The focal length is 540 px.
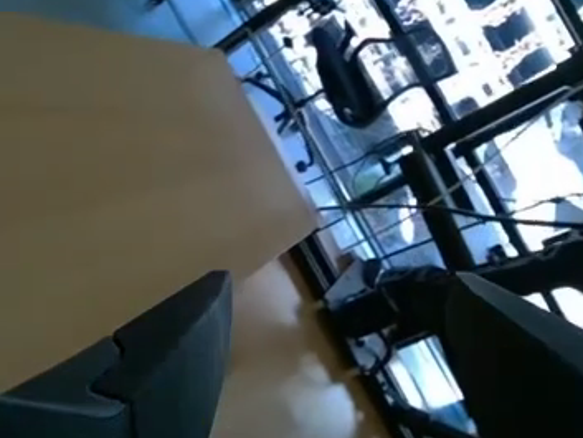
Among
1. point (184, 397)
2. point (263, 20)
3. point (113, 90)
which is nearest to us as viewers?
point (184, 397)

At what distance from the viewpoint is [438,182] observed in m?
1.139

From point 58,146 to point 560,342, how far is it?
262 mm

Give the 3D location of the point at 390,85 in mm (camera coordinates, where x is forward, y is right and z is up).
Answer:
(3147, 587, 795)

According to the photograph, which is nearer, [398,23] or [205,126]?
[205,126]

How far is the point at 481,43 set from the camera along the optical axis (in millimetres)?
3196

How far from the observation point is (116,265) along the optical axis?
27.2 centimetres

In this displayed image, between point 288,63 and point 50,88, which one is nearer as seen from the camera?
point 50,88

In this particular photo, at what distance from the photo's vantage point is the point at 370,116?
297.3 centimetres

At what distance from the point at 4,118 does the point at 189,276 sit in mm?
130

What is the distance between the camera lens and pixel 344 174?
320.8 cm

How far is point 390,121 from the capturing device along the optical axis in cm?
304.0

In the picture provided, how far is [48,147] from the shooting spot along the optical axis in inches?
10.61

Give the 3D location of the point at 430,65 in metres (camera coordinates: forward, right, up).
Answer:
(3.310, 0.866, 0.962)

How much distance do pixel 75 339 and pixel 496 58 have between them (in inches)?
134.01

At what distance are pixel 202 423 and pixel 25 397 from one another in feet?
0.107

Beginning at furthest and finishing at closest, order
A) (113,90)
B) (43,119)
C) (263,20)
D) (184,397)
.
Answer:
(263,20) > (113,90) > (43,119) > (184,397)

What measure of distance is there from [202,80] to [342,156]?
2782mm

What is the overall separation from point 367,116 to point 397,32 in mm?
734

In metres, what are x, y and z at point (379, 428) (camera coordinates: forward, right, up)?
(0.758, 0.123, -0.294)

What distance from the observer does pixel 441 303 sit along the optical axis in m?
0.694

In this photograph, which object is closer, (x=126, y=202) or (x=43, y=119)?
(x=43, y=119)

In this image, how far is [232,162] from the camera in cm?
42.6
